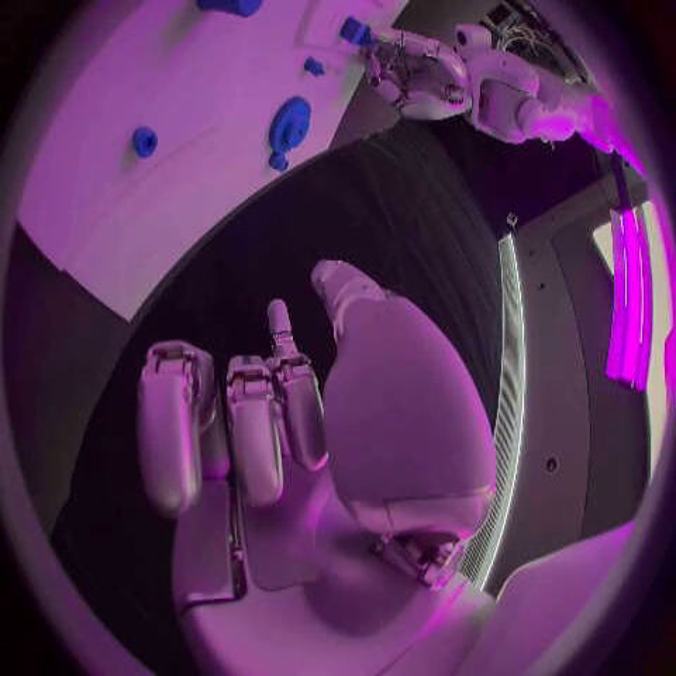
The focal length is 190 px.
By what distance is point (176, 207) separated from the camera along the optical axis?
121mm
